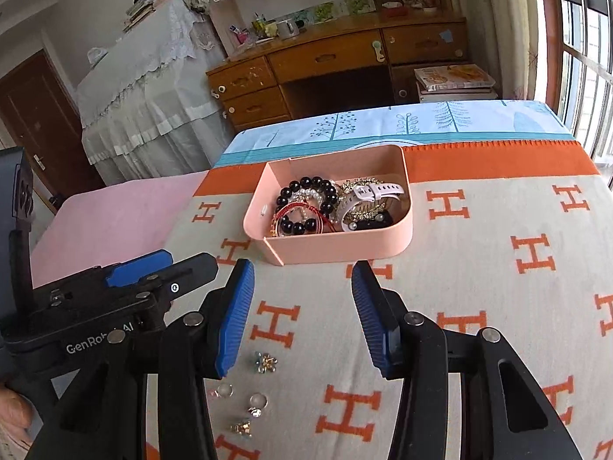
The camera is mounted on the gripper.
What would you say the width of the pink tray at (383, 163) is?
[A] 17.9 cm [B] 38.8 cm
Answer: A
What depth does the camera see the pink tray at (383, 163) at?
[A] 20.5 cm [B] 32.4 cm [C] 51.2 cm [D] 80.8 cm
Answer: B
